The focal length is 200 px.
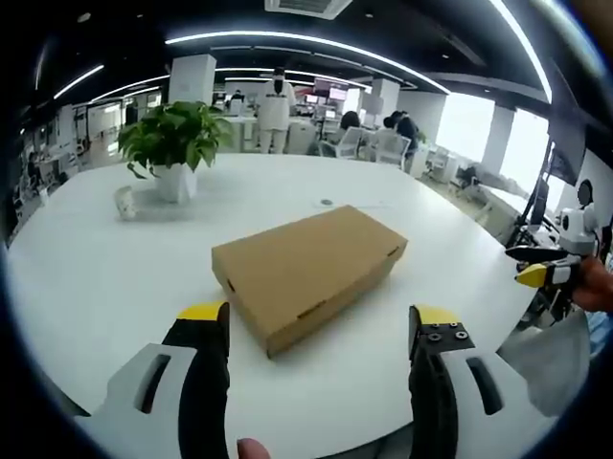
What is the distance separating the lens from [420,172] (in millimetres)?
4213

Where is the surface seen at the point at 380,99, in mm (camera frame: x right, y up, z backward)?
(1333, 2480, -3455)

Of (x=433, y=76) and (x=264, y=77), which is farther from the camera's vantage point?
(x=264, y=77)

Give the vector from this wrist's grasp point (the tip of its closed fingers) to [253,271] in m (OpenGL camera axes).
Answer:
(-0.074, -0.011, -0.116)

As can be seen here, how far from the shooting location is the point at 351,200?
0.680 meters

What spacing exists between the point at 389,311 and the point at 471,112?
595.1 centimetres

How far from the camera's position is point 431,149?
4270 mm

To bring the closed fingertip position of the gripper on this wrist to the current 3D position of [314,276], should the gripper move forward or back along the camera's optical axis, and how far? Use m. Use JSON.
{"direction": "forward", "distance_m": 0.124}

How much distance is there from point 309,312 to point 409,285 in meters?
0.264

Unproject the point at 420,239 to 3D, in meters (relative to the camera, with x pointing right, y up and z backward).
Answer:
(0.306, -0.052, -0.533)

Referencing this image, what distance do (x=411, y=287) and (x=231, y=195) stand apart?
554 mm

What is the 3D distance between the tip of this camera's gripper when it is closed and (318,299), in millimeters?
102

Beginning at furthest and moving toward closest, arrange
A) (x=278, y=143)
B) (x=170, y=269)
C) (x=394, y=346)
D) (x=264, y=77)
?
(x=264, y=77), (x=278, y=143), (x=170, y=269), (x=394, y=346)

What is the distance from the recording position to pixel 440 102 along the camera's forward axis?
14.461 feet

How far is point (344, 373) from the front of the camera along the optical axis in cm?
21.5

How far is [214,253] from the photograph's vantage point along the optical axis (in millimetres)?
254

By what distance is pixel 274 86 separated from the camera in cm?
223.4

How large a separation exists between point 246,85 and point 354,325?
7.092m

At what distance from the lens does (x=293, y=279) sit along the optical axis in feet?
0.785

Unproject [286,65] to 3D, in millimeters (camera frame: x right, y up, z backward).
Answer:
(-882, 4862, -4915)

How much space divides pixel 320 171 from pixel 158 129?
0.684 m

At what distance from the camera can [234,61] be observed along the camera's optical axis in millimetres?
4353

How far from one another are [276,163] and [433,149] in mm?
4816

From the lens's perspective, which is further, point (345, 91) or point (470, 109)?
point (470, 109)

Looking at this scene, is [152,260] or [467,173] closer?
[152,260]

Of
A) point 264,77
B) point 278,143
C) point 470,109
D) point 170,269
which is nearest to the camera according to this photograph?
point 170,269

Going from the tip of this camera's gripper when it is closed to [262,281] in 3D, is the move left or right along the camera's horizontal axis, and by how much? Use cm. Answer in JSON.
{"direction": "left", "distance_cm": 5.9}
